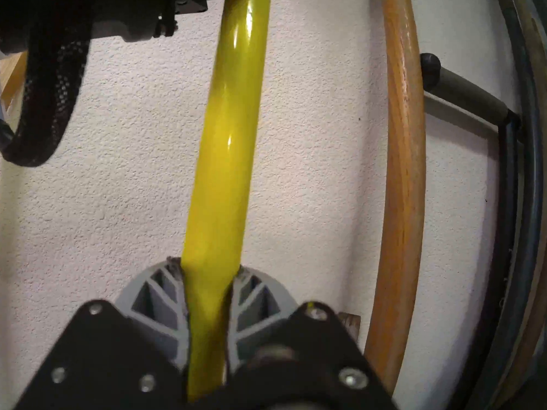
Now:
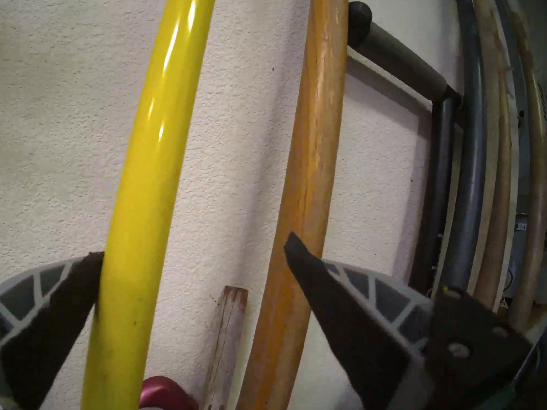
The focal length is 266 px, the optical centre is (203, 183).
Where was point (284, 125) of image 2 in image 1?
[373, 166]
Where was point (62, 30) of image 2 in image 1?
[188, 110]
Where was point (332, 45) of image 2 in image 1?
[413, 103]
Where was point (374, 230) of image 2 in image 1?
[456, 250]
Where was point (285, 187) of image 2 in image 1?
[385, 226]
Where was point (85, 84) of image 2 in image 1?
hidden
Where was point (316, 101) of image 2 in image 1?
[404, 154]
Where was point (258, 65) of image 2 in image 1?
[346, 118]
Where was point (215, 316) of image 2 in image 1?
hidden
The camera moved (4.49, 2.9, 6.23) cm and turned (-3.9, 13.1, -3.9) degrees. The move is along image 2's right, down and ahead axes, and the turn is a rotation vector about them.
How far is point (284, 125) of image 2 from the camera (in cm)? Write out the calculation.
In image 1: (373, 166)
Lens distortion: too large to triangulate
Depth ~ 25.9 cm
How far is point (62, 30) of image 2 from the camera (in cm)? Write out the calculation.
In image 1: (188, 110)
Lens distortion: too large to triangulate
Depth ~ 20.5 cm
